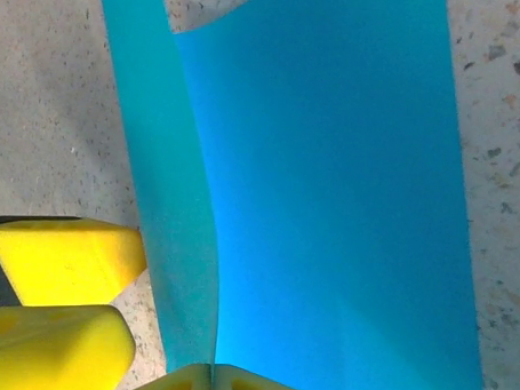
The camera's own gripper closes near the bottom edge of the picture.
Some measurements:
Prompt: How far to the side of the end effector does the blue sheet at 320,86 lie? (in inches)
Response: Just about 1.2 inches right.

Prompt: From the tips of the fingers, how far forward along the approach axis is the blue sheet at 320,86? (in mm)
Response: Still 58 millimetres.

